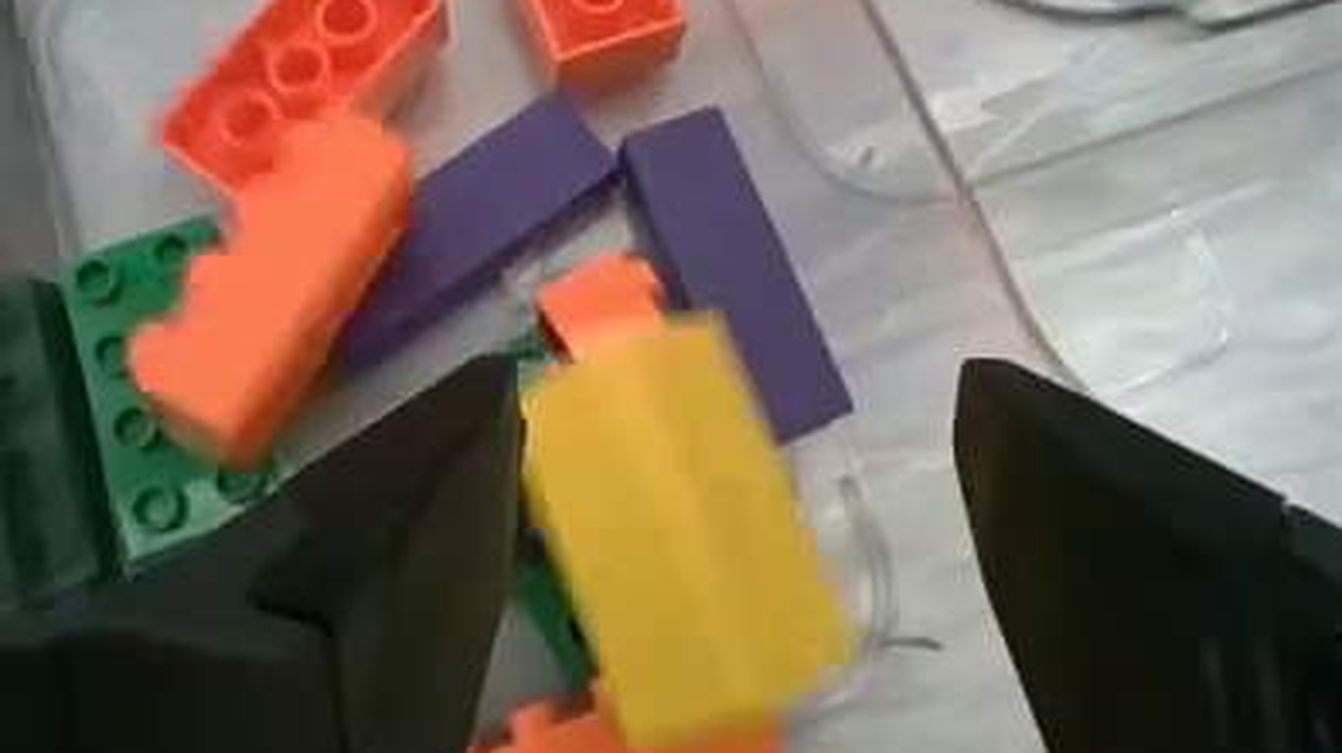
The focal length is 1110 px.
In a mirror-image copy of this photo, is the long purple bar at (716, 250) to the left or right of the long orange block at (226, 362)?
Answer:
left
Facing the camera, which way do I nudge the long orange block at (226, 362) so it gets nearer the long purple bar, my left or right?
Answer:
left
